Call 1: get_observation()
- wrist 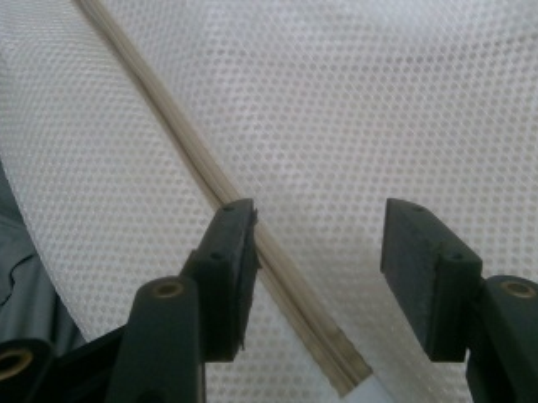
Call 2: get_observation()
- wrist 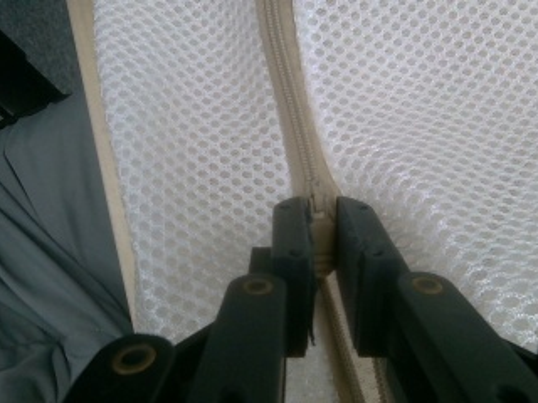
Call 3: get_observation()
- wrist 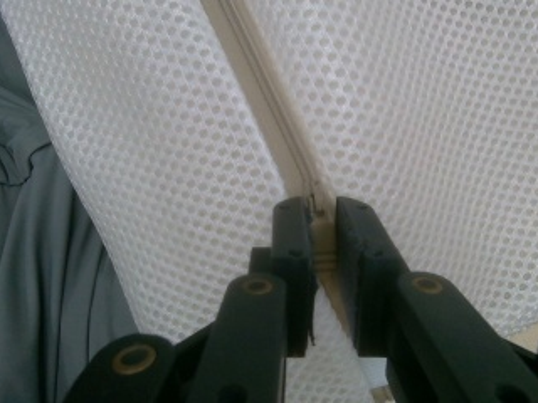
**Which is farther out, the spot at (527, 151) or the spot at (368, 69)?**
The spot at (527, 151)

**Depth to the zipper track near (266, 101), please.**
10.4 centimeters

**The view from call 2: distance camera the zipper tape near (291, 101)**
10.4 centimeters

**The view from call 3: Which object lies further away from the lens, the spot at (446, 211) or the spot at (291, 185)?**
The spot at (446, 211)

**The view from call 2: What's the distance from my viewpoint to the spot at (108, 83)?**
11.1 centimeters

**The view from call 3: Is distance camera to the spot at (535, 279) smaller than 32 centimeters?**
Yes

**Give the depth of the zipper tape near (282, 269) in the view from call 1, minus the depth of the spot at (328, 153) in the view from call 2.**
3.4 centimeters

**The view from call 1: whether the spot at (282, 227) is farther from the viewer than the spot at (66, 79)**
No

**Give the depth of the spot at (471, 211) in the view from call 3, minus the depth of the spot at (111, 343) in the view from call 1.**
7.2 centimeters

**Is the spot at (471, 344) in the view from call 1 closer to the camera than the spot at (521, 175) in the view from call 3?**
Yes

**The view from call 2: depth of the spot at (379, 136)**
13.2 centimeters

